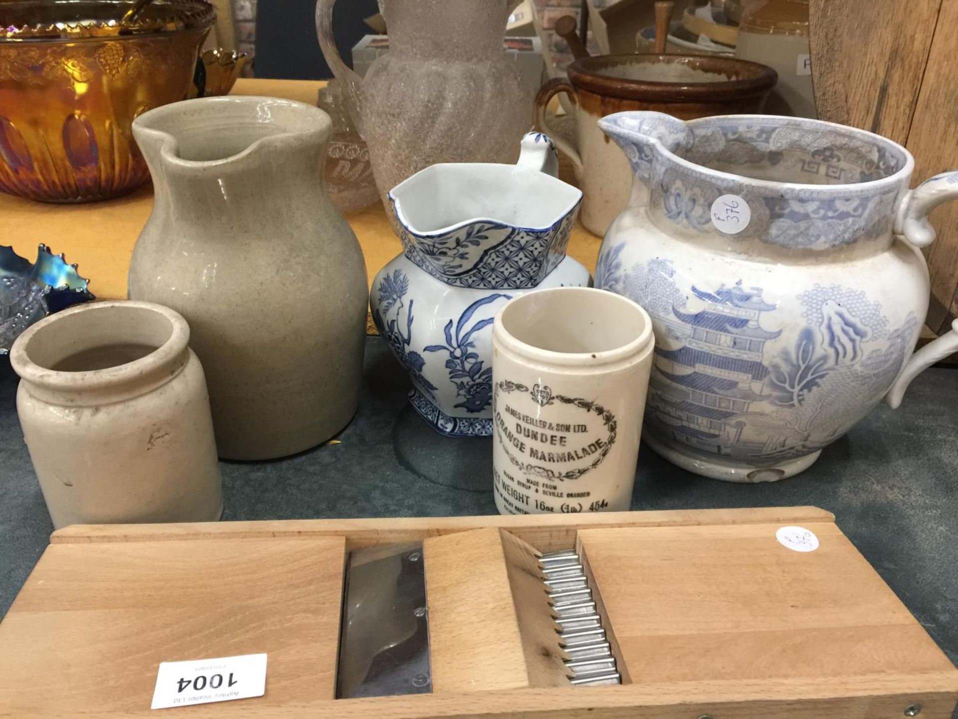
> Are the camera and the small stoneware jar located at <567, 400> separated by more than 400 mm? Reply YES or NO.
YES
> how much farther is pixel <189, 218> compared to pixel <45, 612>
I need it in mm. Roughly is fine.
82 mm
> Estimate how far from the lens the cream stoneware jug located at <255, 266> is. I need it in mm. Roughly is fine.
601 mm
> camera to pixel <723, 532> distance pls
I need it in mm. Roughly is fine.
560 mm
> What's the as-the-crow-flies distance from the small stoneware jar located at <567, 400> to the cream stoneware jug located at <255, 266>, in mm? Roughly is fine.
182 mm
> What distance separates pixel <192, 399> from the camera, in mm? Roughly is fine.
573 mm
